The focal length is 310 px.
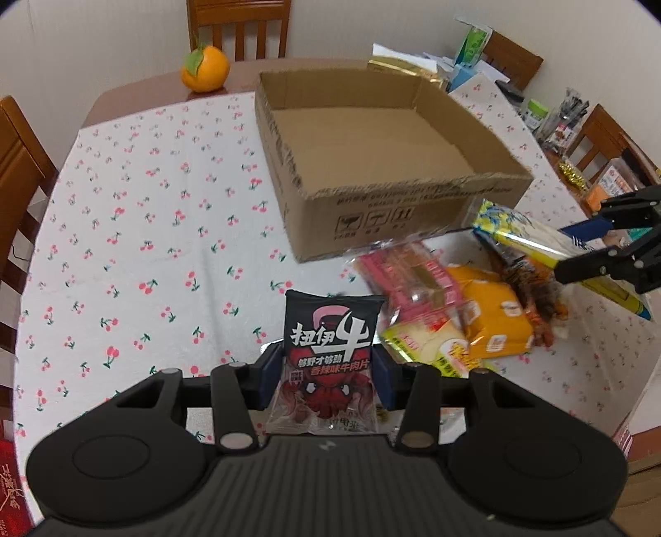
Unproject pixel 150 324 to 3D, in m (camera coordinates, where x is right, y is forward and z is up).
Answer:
(-0.138, 0.210, -0.037)

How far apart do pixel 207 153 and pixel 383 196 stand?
0.23m

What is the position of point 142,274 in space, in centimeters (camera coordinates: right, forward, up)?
(-15.9, 23.0, 0.2)

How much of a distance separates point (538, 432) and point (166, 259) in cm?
27.2

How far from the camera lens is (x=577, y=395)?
221mm

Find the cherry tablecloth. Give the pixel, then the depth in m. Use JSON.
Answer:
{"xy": [157, 231], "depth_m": 0.255}

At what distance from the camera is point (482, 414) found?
6.7 cm

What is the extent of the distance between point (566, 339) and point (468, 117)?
293 millimetres

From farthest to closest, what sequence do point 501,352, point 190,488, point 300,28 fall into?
point 300,28
point 501,352
point 190,488

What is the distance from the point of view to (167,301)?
0.22 metres

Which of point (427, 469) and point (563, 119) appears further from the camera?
point (563, 119)

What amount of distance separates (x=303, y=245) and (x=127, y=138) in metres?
0.32

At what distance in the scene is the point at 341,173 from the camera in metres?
0.30

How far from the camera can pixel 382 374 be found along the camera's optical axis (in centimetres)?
11.7

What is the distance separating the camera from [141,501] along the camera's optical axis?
0.118ft

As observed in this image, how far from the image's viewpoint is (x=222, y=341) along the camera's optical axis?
213 millimetres

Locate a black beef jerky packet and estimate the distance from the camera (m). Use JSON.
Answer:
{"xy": [331, 359], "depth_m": 0.144}

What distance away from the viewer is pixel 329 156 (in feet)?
1.05

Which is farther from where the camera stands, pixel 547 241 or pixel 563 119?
pixel 563 119
